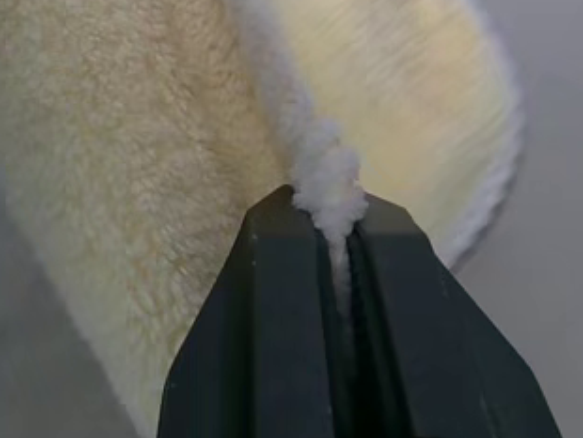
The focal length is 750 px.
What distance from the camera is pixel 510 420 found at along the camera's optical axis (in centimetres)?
6.6

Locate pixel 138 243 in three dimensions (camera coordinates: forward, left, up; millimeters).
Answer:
(99, 21, -3)

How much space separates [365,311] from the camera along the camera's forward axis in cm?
7.3

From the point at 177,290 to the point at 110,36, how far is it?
0.038 metres

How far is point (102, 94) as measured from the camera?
4.12 inches

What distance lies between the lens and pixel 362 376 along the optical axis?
7.2cm

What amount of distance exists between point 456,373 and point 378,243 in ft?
0.051

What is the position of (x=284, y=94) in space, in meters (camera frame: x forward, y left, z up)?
(0.088, 0.001, 0.015)

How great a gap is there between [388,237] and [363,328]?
0.010 meters

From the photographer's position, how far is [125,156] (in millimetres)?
101

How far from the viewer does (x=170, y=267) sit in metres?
0.099

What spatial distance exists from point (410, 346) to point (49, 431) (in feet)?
0.327

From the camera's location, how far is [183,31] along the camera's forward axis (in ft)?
0.338

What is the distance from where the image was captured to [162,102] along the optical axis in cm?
10.2

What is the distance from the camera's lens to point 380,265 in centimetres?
7.4

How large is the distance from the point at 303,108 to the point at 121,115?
0.030m

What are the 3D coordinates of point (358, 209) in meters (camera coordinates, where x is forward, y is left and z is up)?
(0.083, -0.007, 0.001)
